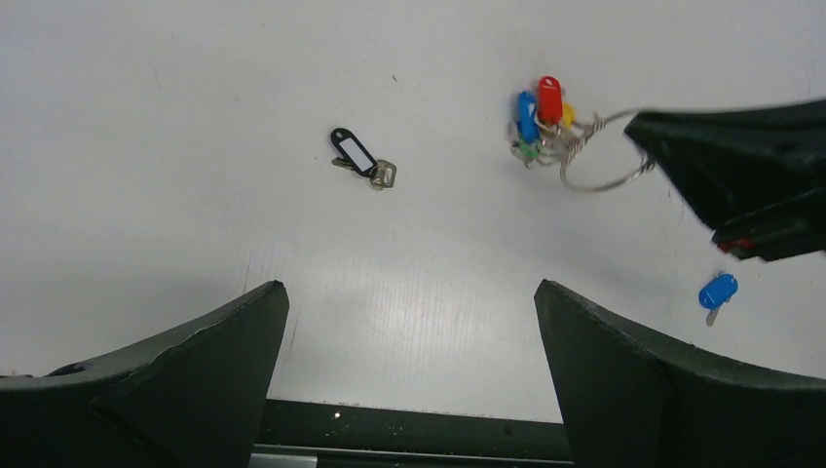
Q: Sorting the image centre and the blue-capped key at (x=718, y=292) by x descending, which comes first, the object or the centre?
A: the object
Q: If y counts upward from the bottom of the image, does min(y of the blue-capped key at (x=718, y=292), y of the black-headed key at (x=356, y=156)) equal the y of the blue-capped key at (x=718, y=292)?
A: yes
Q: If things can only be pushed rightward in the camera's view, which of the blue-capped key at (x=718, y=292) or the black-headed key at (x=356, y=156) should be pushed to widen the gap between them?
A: the blue-capped key
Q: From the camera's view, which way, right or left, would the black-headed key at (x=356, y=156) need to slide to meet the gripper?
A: right
